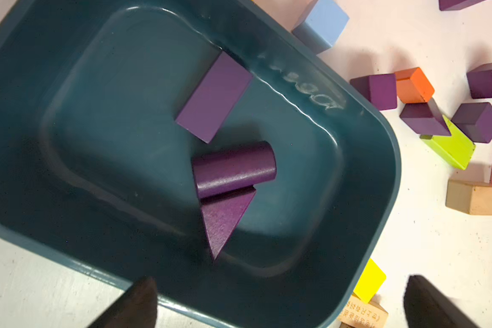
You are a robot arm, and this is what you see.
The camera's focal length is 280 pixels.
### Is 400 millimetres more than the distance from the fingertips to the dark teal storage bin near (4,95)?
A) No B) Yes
B

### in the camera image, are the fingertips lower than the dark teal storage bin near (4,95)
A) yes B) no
A

